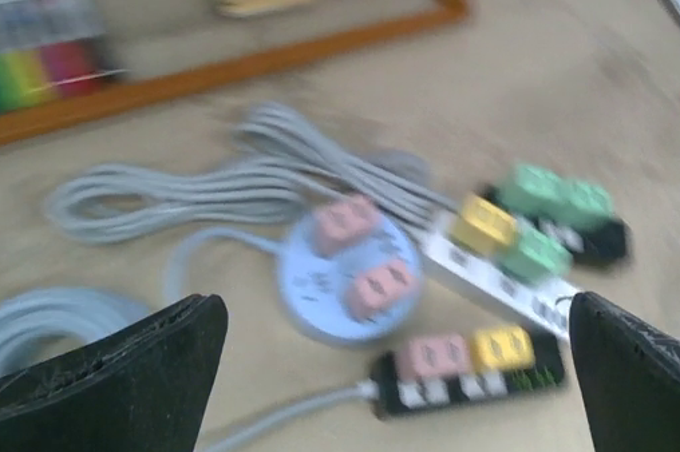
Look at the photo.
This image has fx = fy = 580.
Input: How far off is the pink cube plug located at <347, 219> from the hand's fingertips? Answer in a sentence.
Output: Right now, the pink cube plug located at <347, 219> is 29.8 cm from the gripper tips.
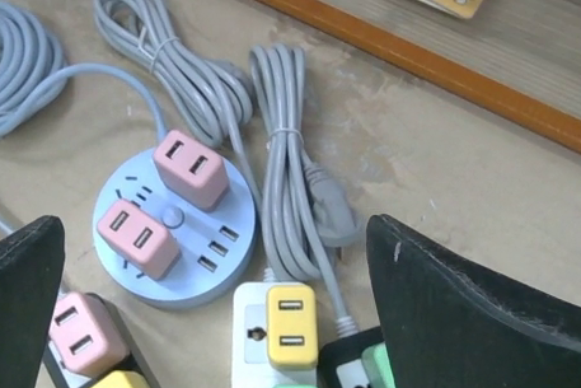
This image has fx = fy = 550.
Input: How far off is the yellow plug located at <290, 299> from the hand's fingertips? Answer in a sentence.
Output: Right now, the yellow plug located at <290, 299> is 15.4 cm from the gripper tips.
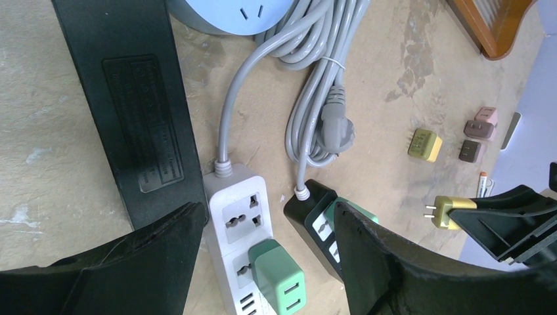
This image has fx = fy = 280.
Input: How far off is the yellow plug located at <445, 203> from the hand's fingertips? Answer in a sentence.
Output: Right now, the yellow plug located at <445, 203> is 32.3 cm from the gripper tips.
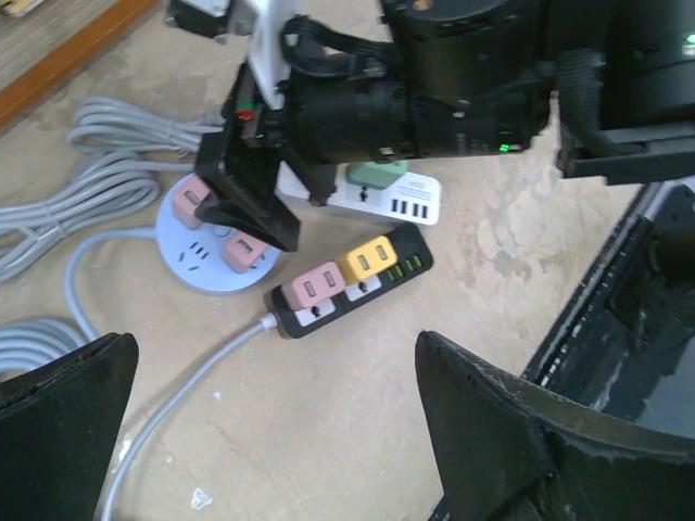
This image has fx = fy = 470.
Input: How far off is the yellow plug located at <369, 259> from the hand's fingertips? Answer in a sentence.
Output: Right now, the yellow plug located at <369, 259> is 24.1 cm from the gripper tips.
